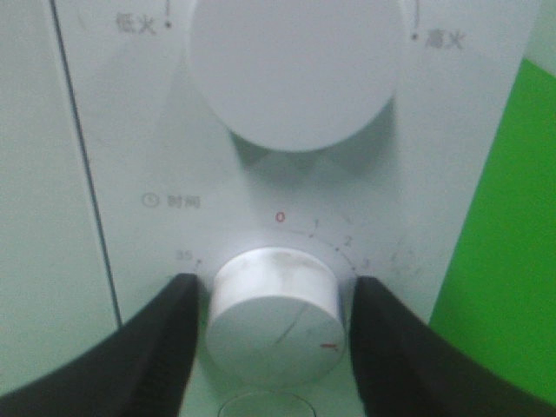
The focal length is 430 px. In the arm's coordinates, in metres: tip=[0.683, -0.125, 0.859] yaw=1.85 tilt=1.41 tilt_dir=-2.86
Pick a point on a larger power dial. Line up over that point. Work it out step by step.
Larger power dial: pixel (295, 70)
Going straight down, the gripper lands at: (279, 306)
Gap right in the image: about 0.002 m
Gap up in the image: about -0.015 m, ignoring height (the point only appears above the landing spot because of the viewpoint)
Image right, in the arm's axes = (cos(yaw), sin(yaw)) = (cos(1.85), sin(1.85)) = (-0.276, 0.961)
Image up, in the arm's axes = (-sin(yaw), cos(yaw)) = (-0.961, -0.276)
Move = gap right * image right + gap up * image up = 0.002 * (-0.276, 0.961) + (-0.015) * (-0.961, -0.276) = (0.014, 0.006) m
Goal = tip + move = (0.683, -0.125) + (0.014, 0.006) = (0.697, -0.119) m
Distance to move = sqrt(0.014^2 + 0.006^2) = 0.015 m
Lined up to begin with (within 0.02 m)? 0.015 < 0.02, so yes
